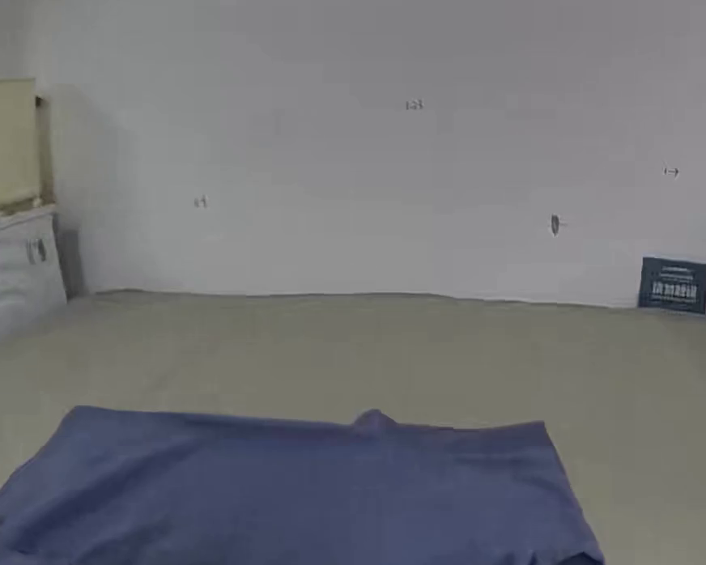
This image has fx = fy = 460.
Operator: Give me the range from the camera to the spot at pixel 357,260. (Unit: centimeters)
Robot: about 120.3 cm
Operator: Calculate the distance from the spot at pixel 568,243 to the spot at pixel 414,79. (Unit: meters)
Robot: about 0.537 m
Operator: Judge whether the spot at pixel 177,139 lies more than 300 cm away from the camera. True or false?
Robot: false
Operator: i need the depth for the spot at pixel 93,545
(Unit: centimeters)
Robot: about 34.3 cm
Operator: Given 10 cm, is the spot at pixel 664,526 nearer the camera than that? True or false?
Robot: false
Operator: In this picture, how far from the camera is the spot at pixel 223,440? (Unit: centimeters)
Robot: about 50.6 cm
